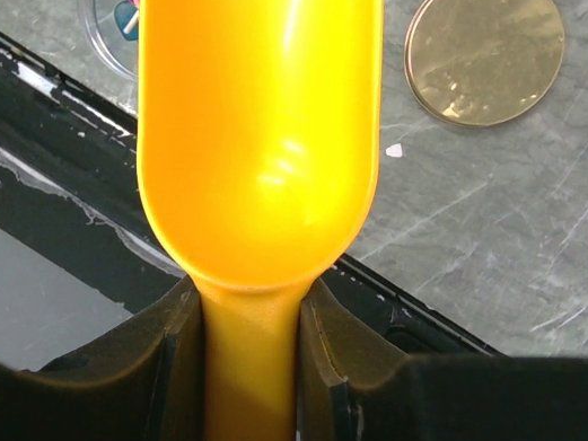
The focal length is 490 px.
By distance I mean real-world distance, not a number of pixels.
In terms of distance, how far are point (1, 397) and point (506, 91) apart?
0.292 m

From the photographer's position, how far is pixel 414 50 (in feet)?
0.915

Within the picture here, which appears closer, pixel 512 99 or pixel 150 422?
pixel 150 422

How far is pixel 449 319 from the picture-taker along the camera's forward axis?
1.079ft

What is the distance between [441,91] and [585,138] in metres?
0.088

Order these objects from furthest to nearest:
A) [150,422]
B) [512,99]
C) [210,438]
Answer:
1. [512,99]
2. [210,438]
3. [150,422]

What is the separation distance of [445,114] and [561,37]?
0.071m

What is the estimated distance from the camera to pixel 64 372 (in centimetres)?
6.5

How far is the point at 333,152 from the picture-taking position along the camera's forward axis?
123 mm

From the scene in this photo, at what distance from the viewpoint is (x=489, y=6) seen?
267 mm

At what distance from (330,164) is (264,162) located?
0.017 m

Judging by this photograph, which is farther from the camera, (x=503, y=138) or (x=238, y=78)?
(x=503, y=138)

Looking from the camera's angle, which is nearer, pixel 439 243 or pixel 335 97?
pixel 335 97

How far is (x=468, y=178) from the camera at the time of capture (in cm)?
30.3

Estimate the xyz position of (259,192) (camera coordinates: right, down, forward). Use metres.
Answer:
(-0.009, -0.007, 0.123)

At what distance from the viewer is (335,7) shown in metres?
0.121

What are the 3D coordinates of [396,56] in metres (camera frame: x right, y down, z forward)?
(0.060, -0.097, 0.290)

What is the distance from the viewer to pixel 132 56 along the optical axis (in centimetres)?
31.0

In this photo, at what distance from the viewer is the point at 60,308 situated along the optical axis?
0.363m

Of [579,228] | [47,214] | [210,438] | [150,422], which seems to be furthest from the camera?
[47,214]

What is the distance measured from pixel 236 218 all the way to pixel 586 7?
0.848ft

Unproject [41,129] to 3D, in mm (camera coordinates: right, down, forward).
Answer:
(-176, -64, 331)

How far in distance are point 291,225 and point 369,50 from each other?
0.047m
